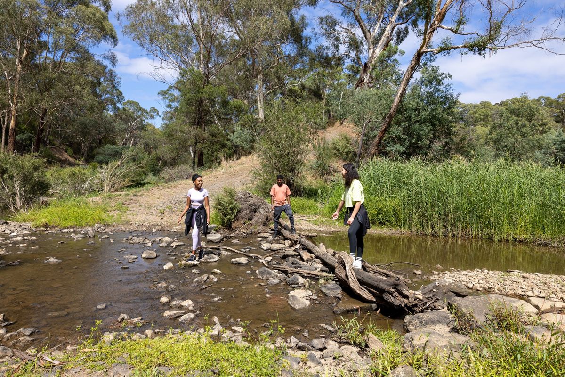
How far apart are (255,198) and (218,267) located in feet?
16.6

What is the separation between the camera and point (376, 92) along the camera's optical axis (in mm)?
20516

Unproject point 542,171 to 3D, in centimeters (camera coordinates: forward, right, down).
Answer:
(1089, 904, -60)

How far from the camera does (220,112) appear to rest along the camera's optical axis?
2859 centimetres

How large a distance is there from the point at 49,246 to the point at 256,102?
104 feet

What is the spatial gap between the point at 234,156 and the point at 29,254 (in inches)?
824

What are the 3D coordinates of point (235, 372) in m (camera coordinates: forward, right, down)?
(2.95, -0.45, 1.73)

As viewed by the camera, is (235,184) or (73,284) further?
(235,184)

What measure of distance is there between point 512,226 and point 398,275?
6266 millimetres

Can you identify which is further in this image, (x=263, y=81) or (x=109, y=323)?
(x=263, y=81)

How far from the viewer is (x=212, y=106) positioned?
27.5 metres

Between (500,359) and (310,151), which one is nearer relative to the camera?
(500,359)

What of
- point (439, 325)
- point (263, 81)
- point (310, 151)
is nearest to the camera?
point (439, 325)

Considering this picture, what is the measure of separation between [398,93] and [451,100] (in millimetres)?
4814

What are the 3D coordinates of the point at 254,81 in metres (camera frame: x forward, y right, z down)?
(36.97, -3.37, -12.61)

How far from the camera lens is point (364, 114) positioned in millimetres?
20234

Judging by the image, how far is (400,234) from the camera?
1150cm

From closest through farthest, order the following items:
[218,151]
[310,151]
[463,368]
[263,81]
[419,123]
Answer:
[463,368]
[310,151]
[419,123]
[218,151]
[263,81]

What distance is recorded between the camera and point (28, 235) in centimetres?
992

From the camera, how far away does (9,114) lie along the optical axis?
26031 mm

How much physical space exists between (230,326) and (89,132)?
4054 cm

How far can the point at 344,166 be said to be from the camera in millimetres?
6297

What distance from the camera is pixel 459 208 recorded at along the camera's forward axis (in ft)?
35.3
